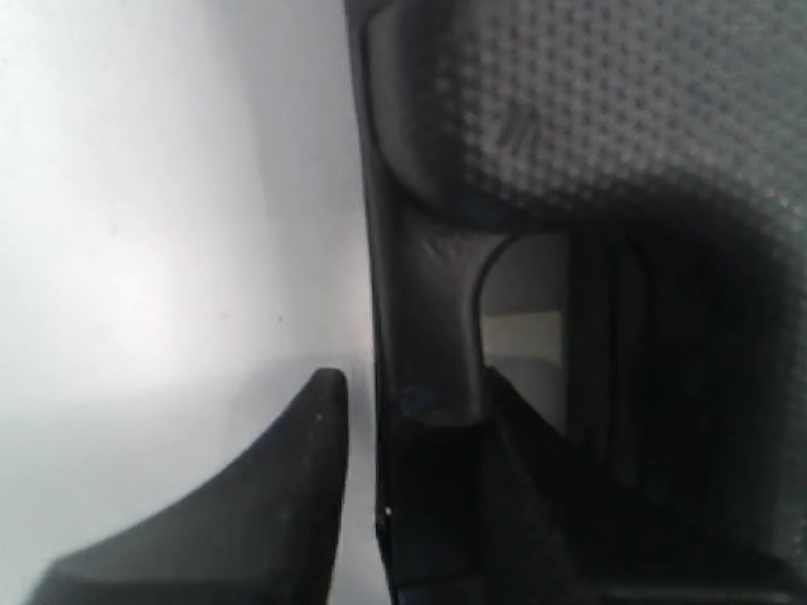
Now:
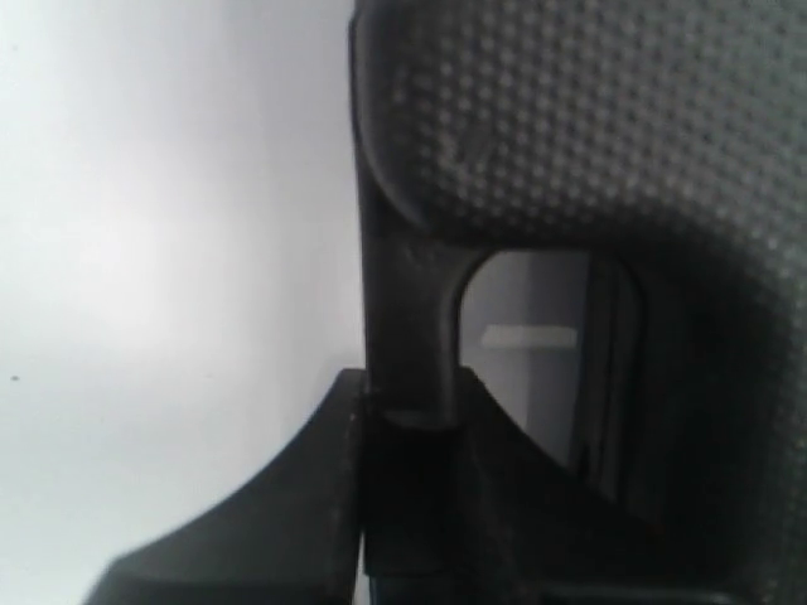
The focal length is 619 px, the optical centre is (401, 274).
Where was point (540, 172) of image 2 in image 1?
moved
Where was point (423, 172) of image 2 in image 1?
moved
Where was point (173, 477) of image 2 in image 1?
out of view
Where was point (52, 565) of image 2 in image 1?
out of view
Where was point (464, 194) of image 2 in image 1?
moved
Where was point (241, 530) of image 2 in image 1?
on the gripper
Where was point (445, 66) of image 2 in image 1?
moved
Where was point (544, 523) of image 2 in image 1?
on the gripper
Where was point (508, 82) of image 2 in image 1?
moved
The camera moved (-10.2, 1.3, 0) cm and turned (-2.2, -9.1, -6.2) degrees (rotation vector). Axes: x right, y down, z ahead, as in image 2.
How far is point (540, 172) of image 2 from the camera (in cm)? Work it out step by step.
Match in image 1: it moved, so can't triangulate
Depth ≈ 6.9 cm
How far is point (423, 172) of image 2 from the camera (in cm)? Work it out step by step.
Match in image 1: it moved, so can't triangulate
Depth ≈ 7.0 cm
